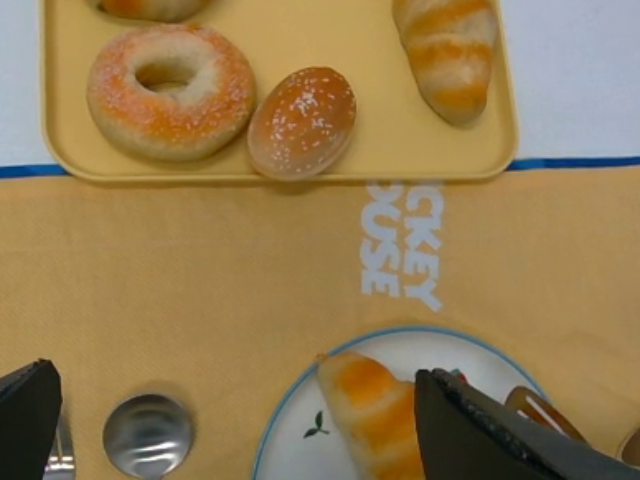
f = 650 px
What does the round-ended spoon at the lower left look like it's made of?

It looks like shiny metal, probably stainless steel.

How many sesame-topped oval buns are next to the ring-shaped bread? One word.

One

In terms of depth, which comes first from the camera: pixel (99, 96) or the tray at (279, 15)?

Pretty sure it's pixel (99, 96).

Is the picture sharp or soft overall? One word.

Soft

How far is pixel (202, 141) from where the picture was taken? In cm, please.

Around 37.4 centimeters.

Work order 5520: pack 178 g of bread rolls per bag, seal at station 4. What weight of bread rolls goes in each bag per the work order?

Each bag gets 178 g of bread rolls.

